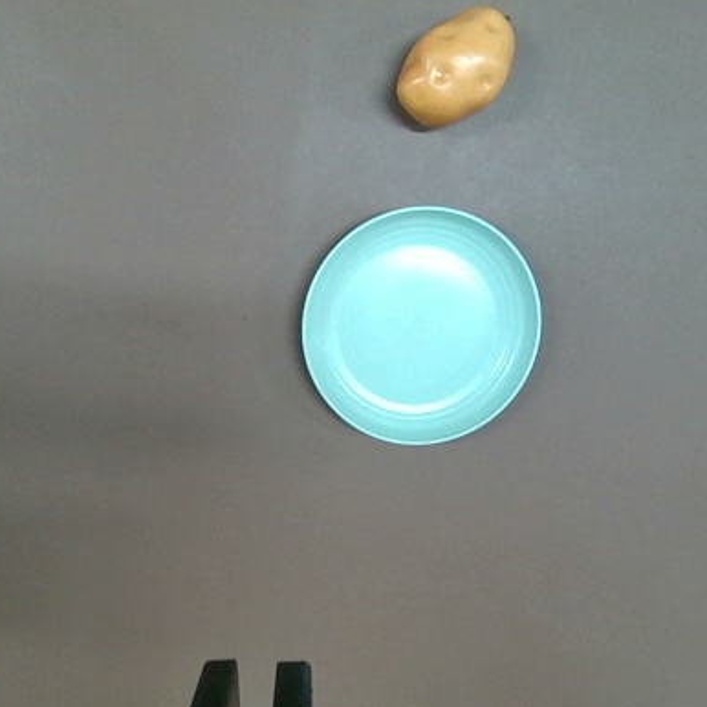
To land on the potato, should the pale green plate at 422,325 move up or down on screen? Up.
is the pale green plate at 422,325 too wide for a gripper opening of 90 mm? Yes.
